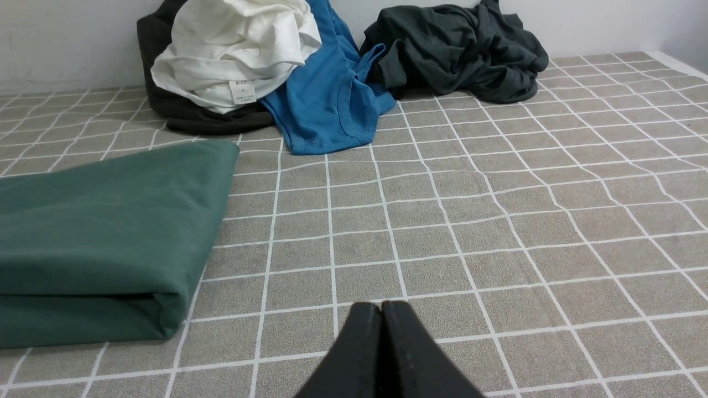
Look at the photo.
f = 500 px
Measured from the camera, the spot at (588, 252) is 37.4 cm away.
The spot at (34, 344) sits 31.6 cm from the camera.
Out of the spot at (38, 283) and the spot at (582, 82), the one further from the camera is the spot at (582, 82).
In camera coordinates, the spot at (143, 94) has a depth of 70.0 cm.
